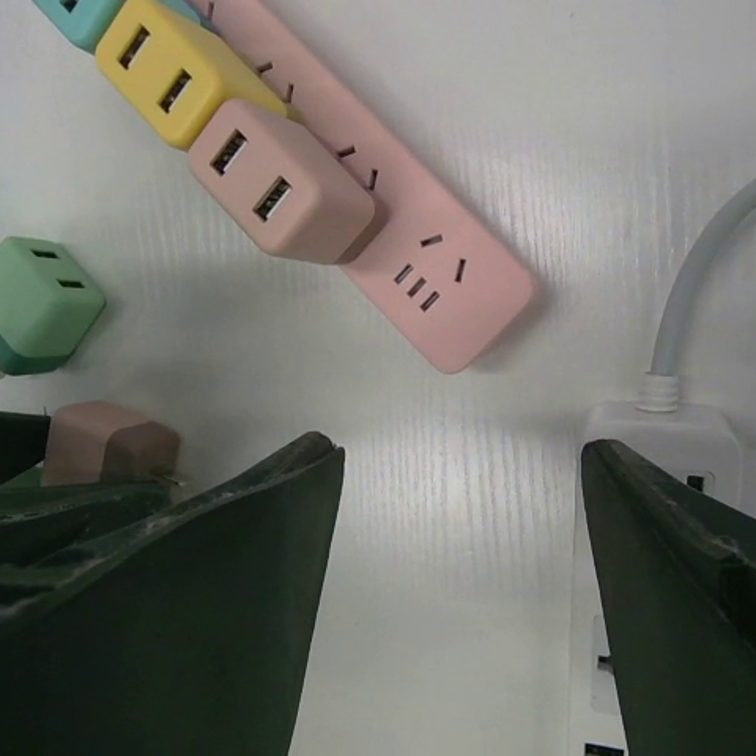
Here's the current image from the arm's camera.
Prompt: For the slowest grab of the teal plug at pixel (35, 300), should the gripper parked at the right or left edge of the picture be used?
Response: Right

Prompt: Asked which side of the yellow plug at pixel (167, 63) the pale-pink power strip at pixel (430, 240) is on, which answer would be the truth, right or left?
Response: Right

Prompt: If a depth image from this camera shows near things brighter, would the teal plug at pixel (35, 300) appear brighter than the yellow plug at pixel (167, 63)?
Response: No

Prompt: In which direction, leftward or rightward from the camera, would a sideways sweep of the pale-pink power strip at pixel (430, 240) bring it into contact with the yellow plug at pixel (167, 63)?
Response: Leftward

Prompt: To centre the teal plug at pixel (35, 300) by trimming the frame, which side should I trim, left or right?
Response: Right

